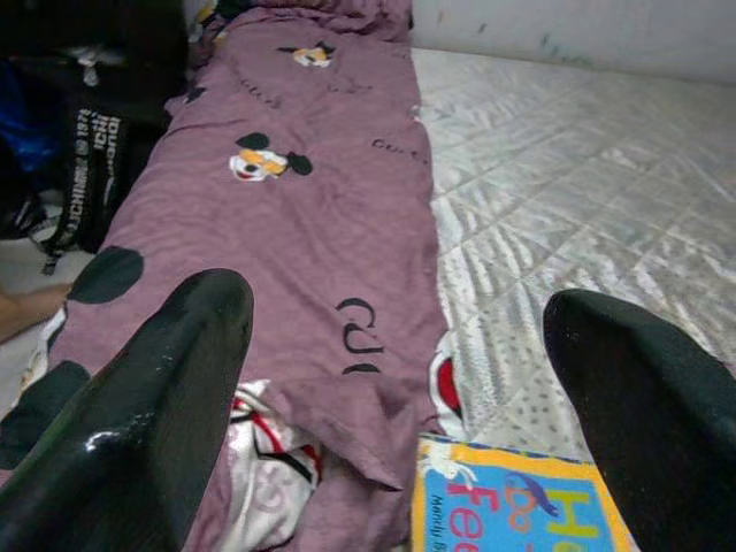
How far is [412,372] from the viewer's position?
0.432 metres

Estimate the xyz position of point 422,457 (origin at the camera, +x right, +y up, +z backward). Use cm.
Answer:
(4.3, -14.9, -38.7)

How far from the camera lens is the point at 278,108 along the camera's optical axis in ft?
2.703

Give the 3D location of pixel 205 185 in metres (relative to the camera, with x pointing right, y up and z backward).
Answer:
(-0.226, 0.124, -0.640)

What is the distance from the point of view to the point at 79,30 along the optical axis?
34.95 inches

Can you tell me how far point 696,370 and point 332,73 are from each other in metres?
1.010

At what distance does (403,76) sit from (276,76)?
274 millimetres

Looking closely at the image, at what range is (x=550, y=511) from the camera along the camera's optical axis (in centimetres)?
37.8

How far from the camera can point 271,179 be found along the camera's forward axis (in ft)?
2.201

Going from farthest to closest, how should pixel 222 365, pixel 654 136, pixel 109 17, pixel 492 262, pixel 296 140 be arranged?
pixel 654 136 → pixel 109 17 → pixel 296 140 → pixel 492 262 → pixel 222 365

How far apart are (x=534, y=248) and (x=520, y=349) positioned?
19.3cm

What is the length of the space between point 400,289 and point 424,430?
0.159 m

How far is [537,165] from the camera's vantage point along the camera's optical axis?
33.03 inches

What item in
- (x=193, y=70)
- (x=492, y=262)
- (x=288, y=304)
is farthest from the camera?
(x=193, y=70)

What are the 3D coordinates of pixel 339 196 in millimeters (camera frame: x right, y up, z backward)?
(-43, 111, -651)

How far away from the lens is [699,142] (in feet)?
3.318

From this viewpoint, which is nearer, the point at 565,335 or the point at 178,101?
the point at 565,335

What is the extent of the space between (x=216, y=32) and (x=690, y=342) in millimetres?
1274

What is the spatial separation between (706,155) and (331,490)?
104.9 centimetres

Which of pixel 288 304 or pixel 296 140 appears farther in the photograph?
pixel 296 140

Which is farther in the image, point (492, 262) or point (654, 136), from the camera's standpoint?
point (654, 136)

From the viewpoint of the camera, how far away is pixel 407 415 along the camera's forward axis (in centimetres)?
34.5

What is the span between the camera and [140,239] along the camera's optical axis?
0.544 m
